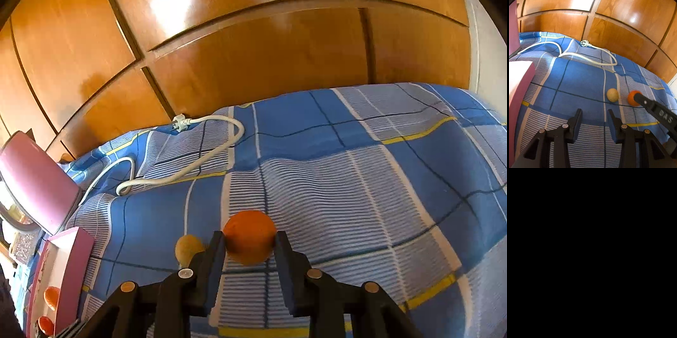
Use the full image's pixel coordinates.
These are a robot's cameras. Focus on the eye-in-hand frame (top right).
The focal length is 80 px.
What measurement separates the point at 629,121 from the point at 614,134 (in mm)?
95

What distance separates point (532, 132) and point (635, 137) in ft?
0.441

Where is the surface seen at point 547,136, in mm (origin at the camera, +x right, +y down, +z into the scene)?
(-47, 53, 58)

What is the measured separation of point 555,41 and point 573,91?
0.260 metres

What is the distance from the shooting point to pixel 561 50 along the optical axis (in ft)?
0.778

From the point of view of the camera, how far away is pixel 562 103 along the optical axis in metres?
0.126

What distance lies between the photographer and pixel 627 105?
0.169m

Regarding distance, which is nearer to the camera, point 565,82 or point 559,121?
point 559,121

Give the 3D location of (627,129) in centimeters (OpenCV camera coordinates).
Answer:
(3.6, 4.6, 6.6)

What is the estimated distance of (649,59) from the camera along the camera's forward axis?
0.367 metres

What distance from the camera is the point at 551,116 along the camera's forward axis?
0.342ft

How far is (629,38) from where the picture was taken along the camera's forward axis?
30.2 cm

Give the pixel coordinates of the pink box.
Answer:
(517, 97)

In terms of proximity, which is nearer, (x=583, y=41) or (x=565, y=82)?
(x=565, y=82)

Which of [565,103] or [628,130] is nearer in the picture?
[628,130]

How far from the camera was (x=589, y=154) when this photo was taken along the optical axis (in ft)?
0.261

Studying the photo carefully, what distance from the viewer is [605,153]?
3.36 inches
